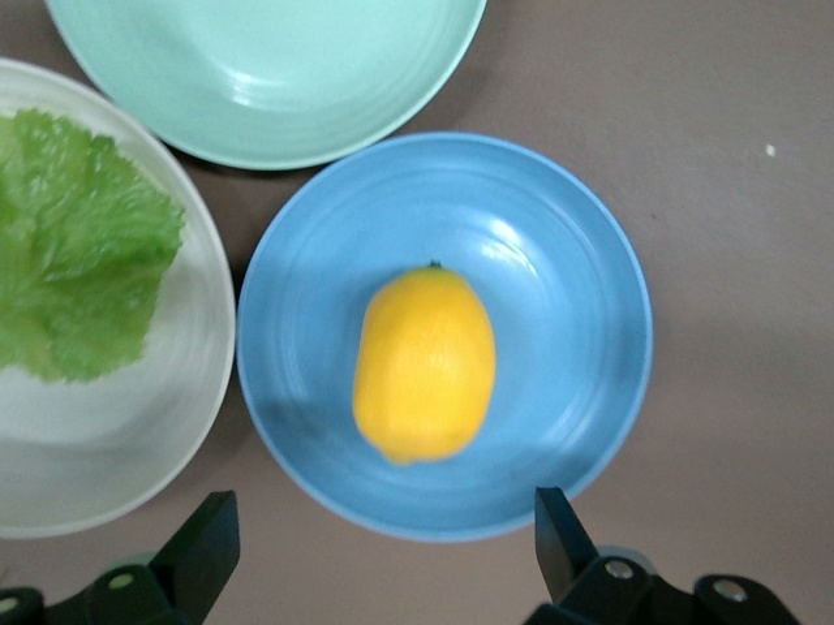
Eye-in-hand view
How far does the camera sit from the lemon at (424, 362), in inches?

Somewhere near 8.0 inches.

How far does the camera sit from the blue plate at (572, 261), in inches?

Somewhere near 9.6 inches.

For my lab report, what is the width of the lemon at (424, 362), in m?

0.058 metres, roughly.

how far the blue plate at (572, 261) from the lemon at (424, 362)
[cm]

9.4 centimetres

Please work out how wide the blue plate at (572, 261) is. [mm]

About 194 millimetres across.

